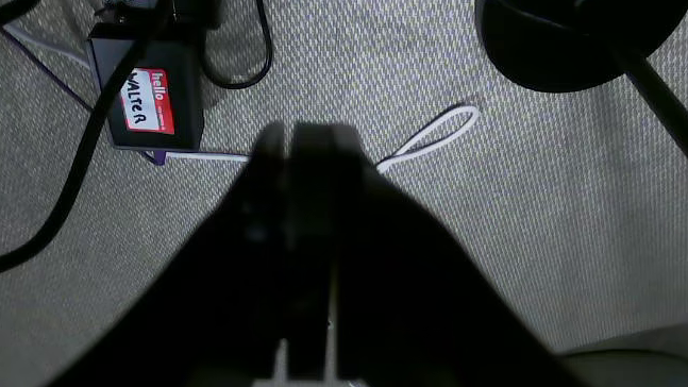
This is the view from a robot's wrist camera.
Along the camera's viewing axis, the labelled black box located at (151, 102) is 59 cm out.
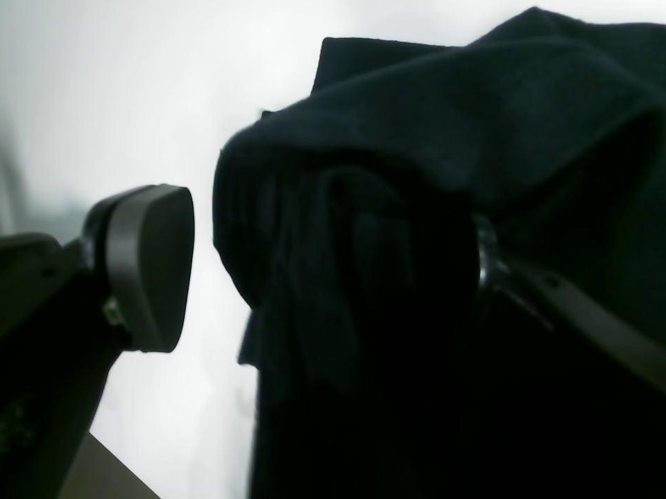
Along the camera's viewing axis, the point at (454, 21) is 18 cm out.
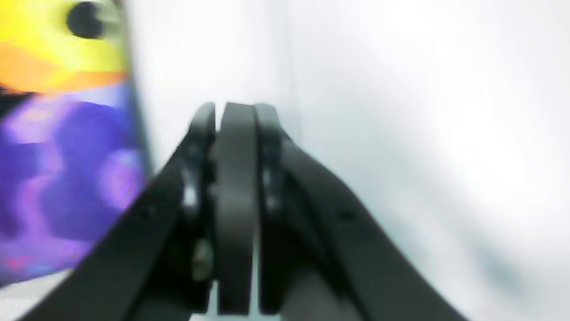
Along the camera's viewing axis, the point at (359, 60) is 18 cm out.
